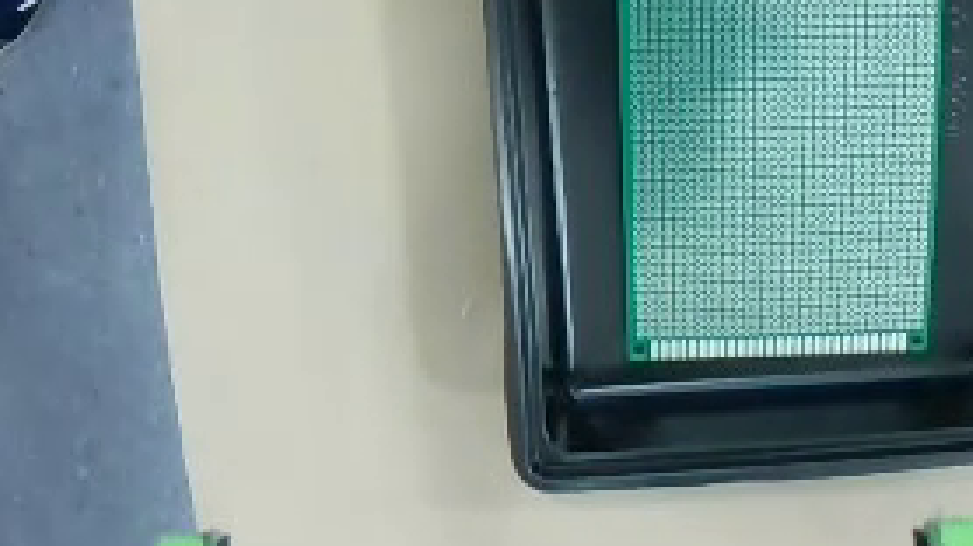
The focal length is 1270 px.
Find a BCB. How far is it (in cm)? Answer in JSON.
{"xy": [785, 117], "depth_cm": 30.9}
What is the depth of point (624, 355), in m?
0.328
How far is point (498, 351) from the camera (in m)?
0.332
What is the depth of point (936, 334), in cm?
32.3
